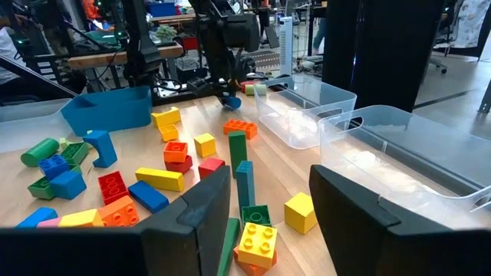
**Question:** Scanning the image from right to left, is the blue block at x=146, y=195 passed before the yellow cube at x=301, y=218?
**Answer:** No

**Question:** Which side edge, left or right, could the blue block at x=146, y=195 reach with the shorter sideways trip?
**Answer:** Left

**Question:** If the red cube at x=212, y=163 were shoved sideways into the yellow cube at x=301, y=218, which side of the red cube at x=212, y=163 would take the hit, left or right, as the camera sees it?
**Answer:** Right

